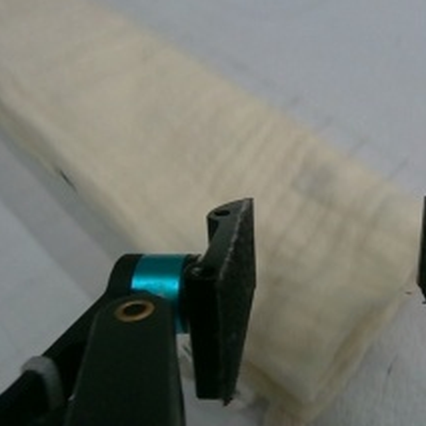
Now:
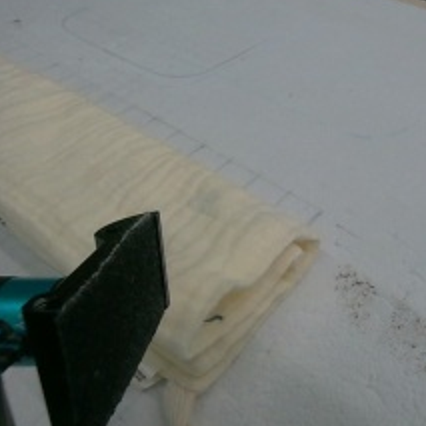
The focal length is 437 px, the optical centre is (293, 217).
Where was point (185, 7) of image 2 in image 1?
out of view
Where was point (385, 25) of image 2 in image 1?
out of view
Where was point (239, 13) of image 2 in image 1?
out of view
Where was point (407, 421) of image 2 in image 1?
out of view
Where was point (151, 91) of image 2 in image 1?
[234, 30]
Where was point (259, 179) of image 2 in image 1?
[366, 143]
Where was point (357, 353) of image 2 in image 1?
out of view
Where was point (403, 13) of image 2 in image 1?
out of view
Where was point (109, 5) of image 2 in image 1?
out of view
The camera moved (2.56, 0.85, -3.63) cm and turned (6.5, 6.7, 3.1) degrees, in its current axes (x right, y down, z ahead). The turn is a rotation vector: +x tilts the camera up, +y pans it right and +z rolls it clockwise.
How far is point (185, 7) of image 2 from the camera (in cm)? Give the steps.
In image 1: out of view, so can't triangulate
Depth: about 35.8 cm
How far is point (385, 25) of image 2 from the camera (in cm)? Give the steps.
In image 1: out of view, so can't triangulate
Depth: about 35.4 cm
